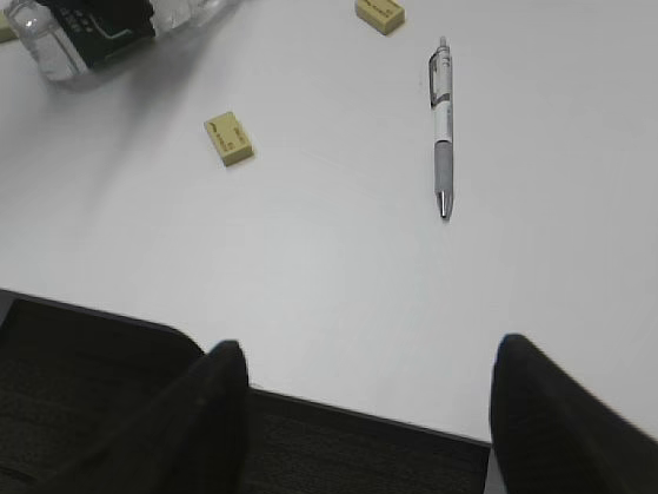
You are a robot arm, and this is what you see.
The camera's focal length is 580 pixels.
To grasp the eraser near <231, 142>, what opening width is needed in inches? 0.8 inches
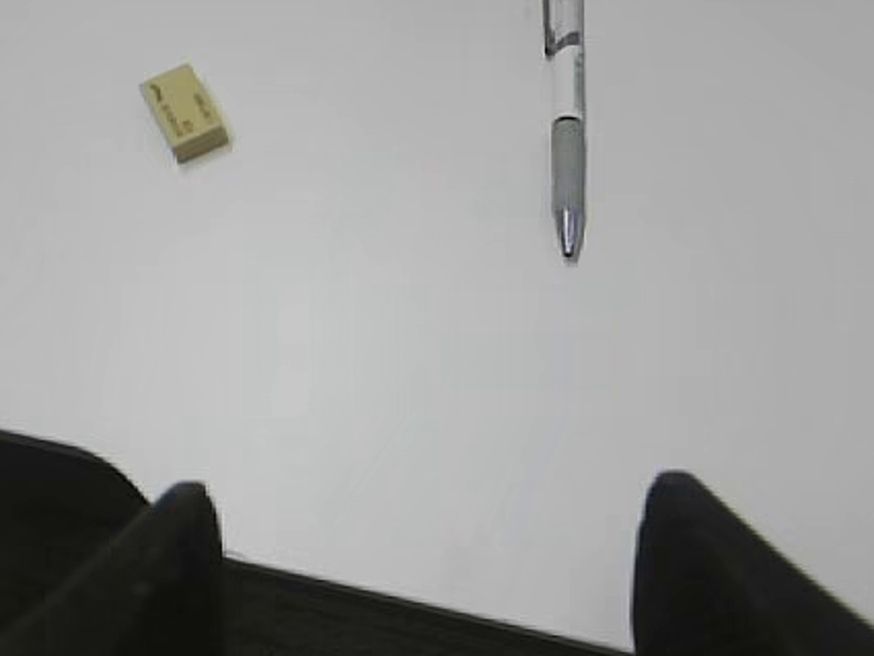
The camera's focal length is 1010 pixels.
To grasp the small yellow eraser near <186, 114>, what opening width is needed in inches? 0.8 inches
